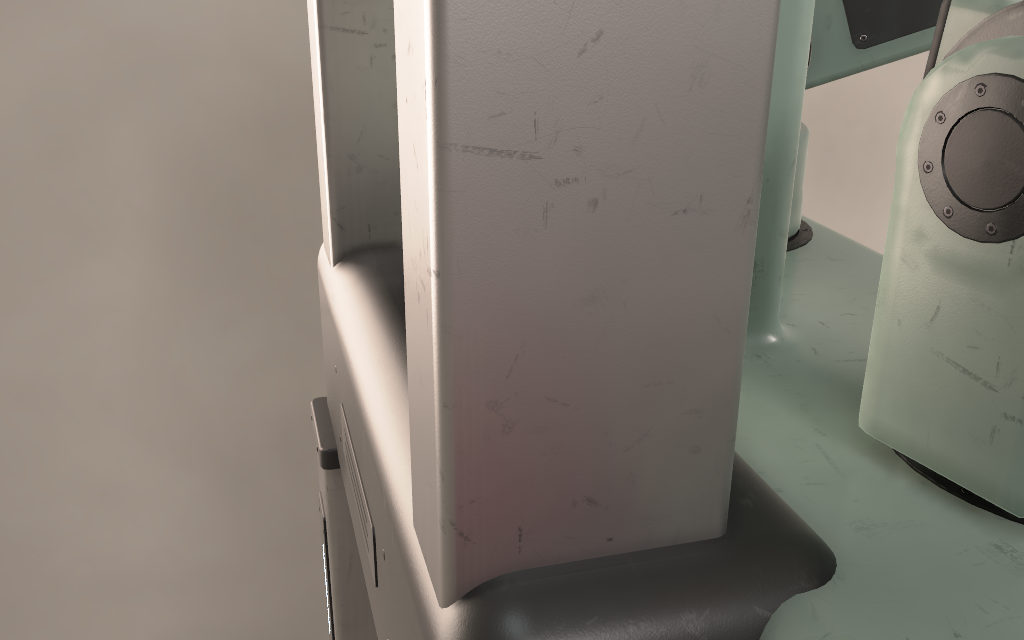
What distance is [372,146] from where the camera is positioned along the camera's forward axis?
60.0cm

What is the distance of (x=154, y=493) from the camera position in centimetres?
135.0

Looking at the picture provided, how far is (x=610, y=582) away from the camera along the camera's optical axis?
30.8 centimetres

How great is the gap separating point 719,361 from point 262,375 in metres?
1.107

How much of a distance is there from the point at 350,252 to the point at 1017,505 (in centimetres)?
41.2

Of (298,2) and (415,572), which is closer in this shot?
(415,572)

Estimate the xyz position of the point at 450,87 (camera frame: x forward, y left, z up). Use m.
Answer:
(0.249, 0.016, 0.060)

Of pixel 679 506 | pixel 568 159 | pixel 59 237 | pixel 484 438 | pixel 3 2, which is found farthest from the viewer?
pixel 59 237

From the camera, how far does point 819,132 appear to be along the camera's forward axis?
142.6 centimetres

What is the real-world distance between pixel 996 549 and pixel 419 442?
8.03 inches

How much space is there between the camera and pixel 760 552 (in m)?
0.323

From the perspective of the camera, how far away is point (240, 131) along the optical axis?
1208 mm

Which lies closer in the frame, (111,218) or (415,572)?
(415,572)

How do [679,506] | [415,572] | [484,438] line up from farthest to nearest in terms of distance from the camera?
[415,572], [679,506], [484,438]

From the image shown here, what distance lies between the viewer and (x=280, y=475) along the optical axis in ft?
4.567

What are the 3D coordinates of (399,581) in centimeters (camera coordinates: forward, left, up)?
(37.3, 4.3, -10.0)

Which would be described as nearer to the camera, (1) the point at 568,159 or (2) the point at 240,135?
(1) the point at 568,159

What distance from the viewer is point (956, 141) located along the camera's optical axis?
32.9 cm

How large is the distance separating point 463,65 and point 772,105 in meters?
0.252

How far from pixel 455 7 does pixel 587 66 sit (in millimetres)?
39

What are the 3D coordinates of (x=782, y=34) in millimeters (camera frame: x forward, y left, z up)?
(447, -124, 131)

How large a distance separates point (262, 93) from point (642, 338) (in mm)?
1012

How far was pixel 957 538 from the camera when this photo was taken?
1.133 feet
